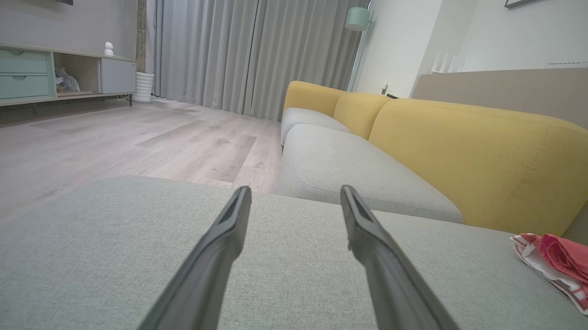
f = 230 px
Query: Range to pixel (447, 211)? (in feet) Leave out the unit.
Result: 2.2
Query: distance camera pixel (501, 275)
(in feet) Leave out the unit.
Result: 1.0
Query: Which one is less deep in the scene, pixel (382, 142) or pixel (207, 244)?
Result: pixel (207, 244)
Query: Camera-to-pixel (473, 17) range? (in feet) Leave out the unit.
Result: 5.1
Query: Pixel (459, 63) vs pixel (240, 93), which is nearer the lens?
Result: pixel (459, 63)
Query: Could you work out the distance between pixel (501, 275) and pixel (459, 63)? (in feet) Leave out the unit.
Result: 6.3
